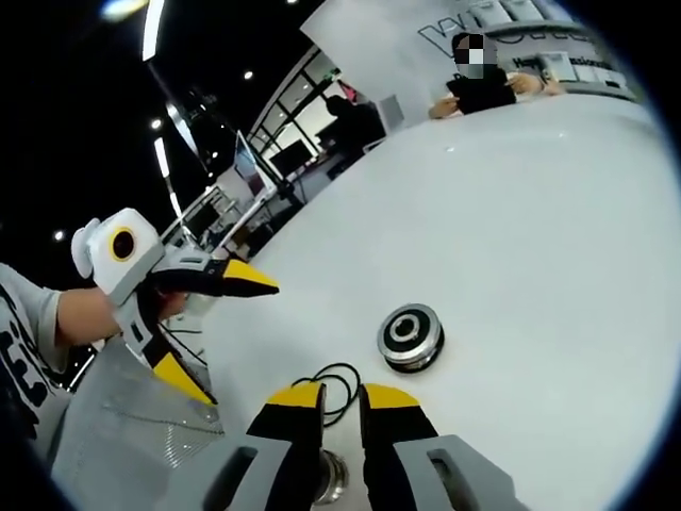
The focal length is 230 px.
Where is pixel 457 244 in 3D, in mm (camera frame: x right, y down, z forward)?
(104, -24, 187)

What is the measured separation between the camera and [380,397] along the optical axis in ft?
0.282

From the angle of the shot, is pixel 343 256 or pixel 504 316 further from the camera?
pixel 343 256

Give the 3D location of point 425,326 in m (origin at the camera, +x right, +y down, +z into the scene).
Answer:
(0.050, 0.034, 0.128)

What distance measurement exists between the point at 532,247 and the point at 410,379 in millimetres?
137

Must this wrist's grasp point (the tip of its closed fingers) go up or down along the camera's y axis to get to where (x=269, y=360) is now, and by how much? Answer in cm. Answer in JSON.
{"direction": "down", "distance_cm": 3.9}

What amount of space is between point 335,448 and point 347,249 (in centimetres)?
24.3

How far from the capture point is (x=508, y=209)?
0.171m

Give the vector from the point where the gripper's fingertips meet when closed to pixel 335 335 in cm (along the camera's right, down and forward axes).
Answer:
(-1.1, -0.2, 7.4)

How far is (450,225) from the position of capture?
0.211 metres

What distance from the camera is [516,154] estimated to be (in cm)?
21.6

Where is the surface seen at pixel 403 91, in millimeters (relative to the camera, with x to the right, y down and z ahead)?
(482, -1427, 1317)

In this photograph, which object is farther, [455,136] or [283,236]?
[283,236]

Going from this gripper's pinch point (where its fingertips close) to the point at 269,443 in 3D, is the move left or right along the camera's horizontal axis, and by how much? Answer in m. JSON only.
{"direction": "left", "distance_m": 0.027}

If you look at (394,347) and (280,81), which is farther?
(280,81)

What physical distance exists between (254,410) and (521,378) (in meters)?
0.226

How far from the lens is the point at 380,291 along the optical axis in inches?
8.17

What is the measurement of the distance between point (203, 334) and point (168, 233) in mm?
3356

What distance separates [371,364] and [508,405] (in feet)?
0.329

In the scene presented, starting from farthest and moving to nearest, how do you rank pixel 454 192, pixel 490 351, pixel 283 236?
pixel 283 236
pixel 454 192
pixel 490 351

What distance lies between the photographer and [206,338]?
41.6 centimetres

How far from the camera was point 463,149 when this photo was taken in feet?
1.076

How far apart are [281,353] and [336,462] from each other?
145 millimetres

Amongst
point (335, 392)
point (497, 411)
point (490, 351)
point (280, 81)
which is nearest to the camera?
point (497, 411)

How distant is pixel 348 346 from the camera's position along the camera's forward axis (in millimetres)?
181

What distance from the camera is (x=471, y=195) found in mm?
222

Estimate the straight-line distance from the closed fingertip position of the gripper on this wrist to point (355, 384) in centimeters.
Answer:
3.2
